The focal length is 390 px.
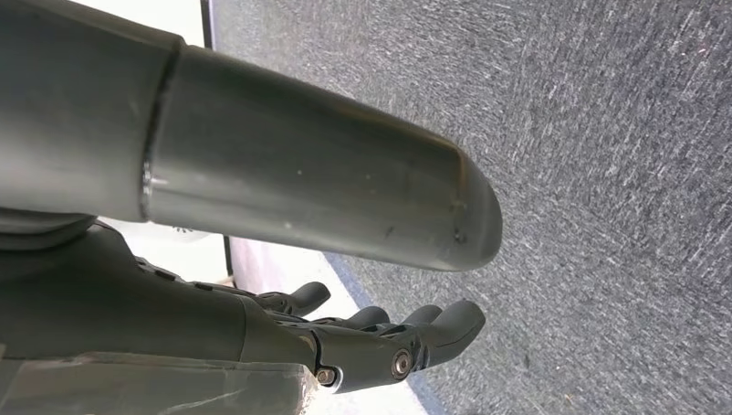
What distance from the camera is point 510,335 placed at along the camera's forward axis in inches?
38.42

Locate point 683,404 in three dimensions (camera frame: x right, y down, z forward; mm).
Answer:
(530, 329, 648)

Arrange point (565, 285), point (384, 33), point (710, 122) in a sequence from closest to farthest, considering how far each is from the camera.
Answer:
point (710, 122) → point (565, 285) → point (384, 33)

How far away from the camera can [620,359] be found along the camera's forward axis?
72.8 centimetres

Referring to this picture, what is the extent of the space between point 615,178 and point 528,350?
475 mm

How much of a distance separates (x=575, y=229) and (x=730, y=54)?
352 millimetres

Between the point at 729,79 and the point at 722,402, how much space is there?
482mm

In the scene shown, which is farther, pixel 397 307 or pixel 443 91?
pixel 397 307

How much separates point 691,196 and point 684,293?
0.157 m

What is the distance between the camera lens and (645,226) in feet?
2.081

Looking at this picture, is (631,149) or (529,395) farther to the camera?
(529,395)

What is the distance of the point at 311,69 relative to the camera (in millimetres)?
1684

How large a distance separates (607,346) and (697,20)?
0.564m

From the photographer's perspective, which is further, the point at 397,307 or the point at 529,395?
the point at 397,307

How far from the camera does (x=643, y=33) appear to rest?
1.889ft

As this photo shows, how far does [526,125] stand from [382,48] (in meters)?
0.567

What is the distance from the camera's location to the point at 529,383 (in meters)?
0.950

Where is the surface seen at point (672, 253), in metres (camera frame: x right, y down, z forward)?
(0.482, 0.072, 0.609)

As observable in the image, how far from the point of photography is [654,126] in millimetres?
592

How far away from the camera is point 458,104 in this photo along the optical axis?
95.1 cm

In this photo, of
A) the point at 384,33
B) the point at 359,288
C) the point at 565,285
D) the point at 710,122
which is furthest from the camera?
the point at 359,288

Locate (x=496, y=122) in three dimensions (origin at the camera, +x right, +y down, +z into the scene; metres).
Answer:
(0.286, -0.186, 0.861)

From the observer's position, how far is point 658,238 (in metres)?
0.622
